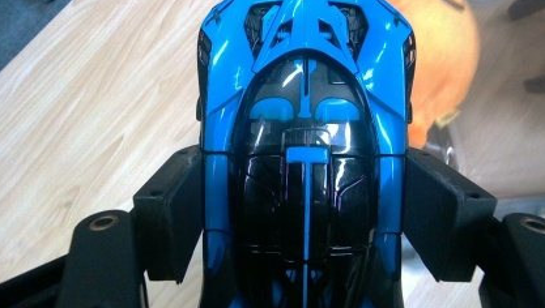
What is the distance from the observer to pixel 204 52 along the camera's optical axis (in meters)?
0.09

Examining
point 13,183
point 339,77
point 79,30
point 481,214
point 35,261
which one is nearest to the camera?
point 481,214

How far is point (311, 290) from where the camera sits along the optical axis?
81mm

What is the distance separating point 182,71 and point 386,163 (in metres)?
0.30

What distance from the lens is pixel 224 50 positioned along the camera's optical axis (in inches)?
3.54

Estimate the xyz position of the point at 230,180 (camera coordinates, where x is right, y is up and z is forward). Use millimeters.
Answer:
(-13, -8, 87)

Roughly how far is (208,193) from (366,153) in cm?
4.9

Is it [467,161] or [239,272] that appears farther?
[467,161]

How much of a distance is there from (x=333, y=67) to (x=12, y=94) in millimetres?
435

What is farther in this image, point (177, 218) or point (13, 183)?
point (13, 183)

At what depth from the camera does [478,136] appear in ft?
0.89

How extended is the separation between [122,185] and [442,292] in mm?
329

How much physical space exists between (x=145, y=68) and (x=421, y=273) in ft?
1.19

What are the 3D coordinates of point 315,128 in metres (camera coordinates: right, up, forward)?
(0.013, 0.008, 0.084)

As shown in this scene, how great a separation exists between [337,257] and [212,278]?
0.122 feet

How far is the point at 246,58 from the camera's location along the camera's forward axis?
0.294ft

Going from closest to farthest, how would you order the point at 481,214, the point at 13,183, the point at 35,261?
the point at 481,214
the point at 35,261
the point at 13,183

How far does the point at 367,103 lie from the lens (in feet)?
0.28

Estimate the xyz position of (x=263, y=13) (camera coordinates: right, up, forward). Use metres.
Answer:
(-0.003, 0.046, 0.092)

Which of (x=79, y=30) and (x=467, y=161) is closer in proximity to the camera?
(x=467, y=161)

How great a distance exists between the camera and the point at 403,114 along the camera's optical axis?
0.286 feet

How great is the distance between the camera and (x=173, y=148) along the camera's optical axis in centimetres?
30.7

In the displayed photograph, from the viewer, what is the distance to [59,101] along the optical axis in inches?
13.39
